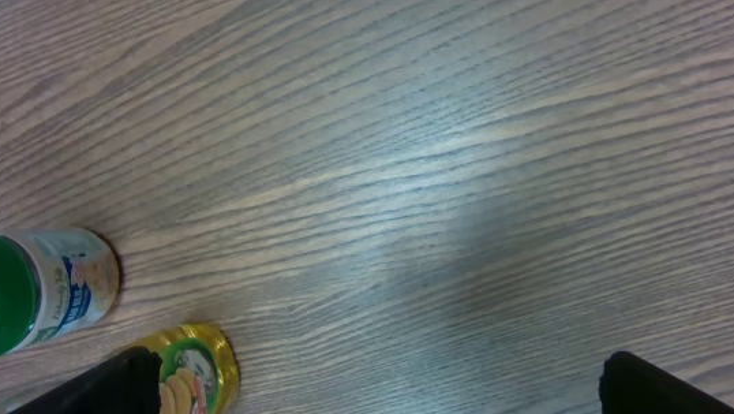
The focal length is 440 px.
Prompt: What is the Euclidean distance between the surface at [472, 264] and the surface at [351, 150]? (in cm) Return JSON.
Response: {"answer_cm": 9.9}

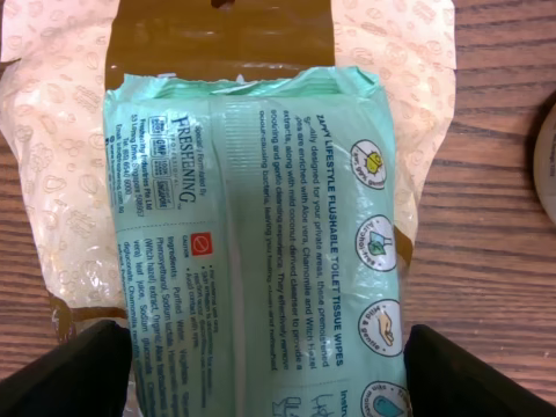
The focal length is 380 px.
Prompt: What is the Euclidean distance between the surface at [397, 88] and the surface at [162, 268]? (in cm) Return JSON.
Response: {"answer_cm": 9.1}

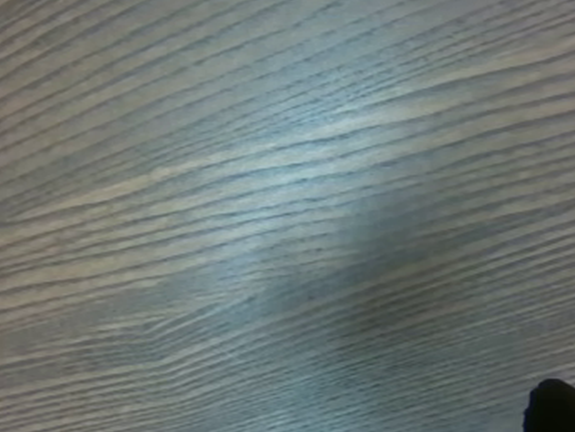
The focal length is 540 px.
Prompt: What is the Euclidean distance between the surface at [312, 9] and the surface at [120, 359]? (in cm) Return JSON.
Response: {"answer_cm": 19.9}

